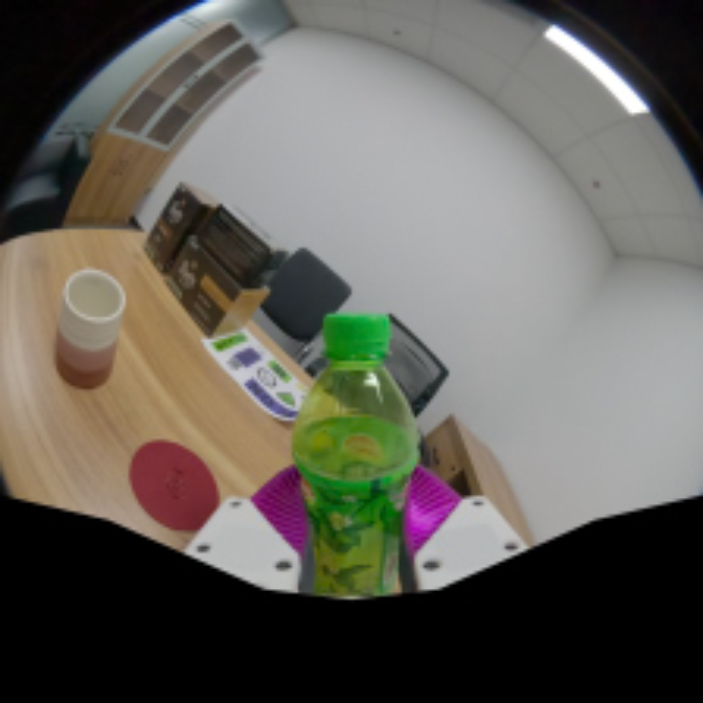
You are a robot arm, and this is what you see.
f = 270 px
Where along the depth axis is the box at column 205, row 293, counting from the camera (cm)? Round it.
36 centimetres
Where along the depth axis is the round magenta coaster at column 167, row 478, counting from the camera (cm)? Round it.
17 centimetres
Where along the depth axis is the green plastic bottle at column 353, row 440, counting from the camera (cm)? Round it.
9 centimetres
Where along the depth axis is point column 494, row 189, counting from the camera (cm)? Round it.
132 centimetres
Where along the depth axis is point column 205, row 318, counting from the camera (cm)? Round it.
37 centimetres
